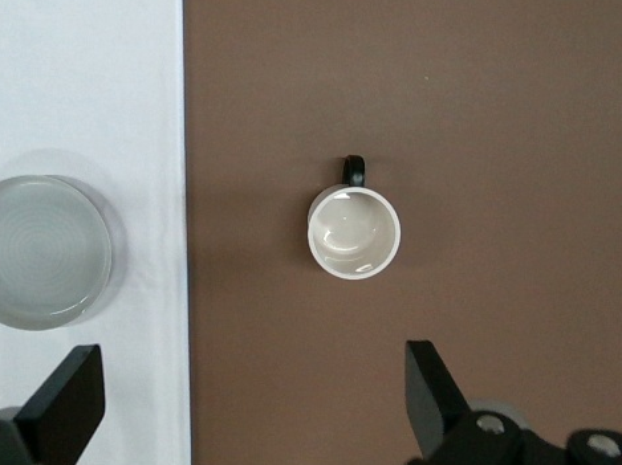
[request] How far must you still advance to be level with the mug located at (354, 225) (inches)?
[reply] 16.9 in
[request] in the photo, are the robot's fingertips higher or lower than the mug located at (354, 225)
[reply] Lower
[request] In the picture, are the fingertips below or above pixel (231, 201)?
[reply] Below
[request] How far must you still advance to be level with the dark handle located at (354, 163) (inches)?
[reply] 16.0 in
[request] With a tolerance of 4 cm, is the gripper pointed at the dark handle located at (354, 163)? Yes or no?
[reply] No
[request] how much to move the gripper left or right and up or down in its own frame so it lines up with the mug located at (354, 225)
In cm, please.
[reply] Right 9.2 cm and down 6.1 cm
